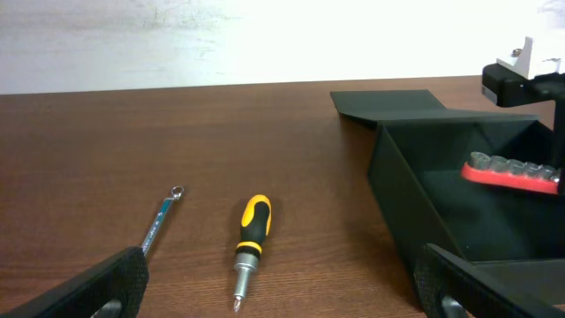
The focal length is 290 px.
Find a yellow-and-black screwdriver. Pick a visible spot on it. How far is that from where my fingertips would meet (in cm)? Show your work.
Where the fingertips would meet: at (280, 261), depth ≈ 9.5 cm
Yellow-and-black screwdriver: at (256, 220), depth ≈ 28.8 cm
Forward = object depth - fingertip depth = 28.8 - 9.5 = 19.3 cm
Right of the fingertips ≈ -2.6 cm
Down from the fingertips ≈ 2.7 cm
Straight-line distance = sqrt(forward^2 + right^2 + down^2) = sqrt(19.3^2 + (-2.6)^2 + 2.7^2) = 19.7 cm
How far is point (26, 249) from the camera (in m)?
0.291
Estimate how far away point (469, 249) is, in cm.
29.5
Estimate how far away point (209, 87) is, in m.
0.586
